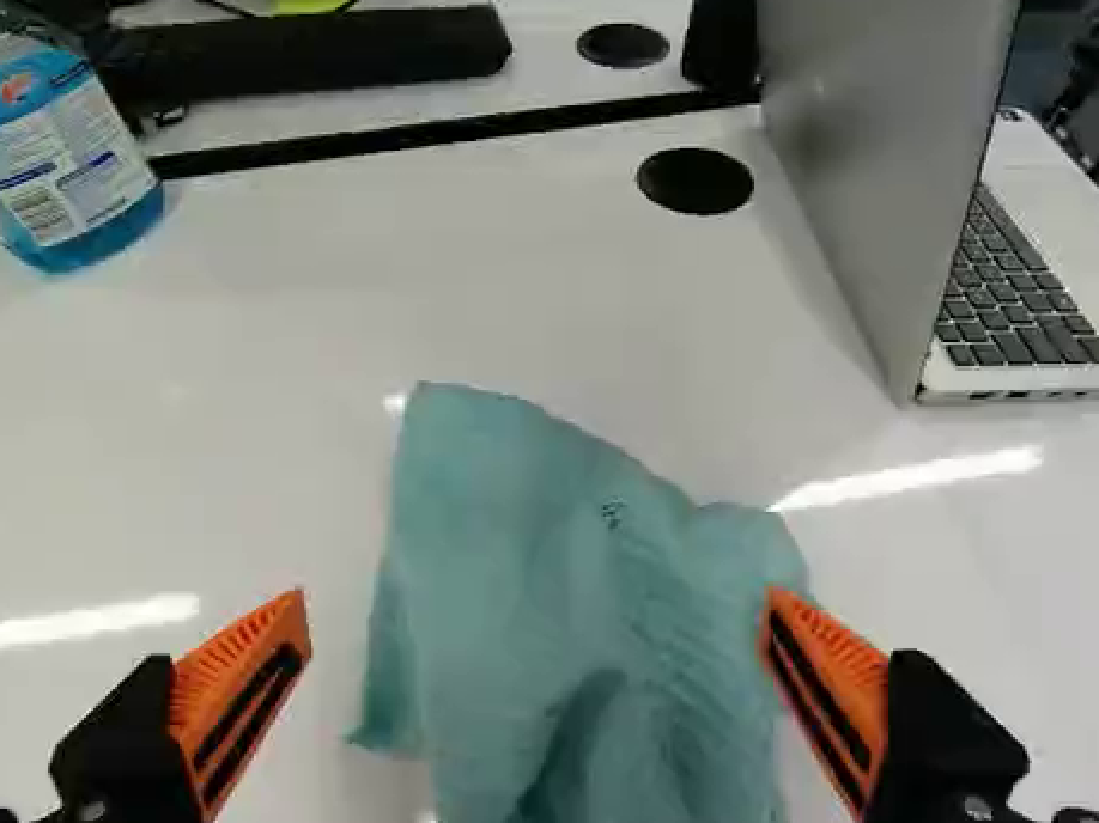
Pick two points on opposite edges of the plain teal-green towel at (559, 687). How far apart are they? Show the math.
Real size ≈ 16.2 cm
Edge pixels: (368, 656), (777, 723)
Size in the image = √((777 − 368)² + (723 − 656)²) = 414 px
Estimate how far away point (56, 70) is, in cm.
33.0
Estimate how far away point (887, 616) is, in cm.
26.5
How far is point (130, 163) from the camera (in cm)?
38.9
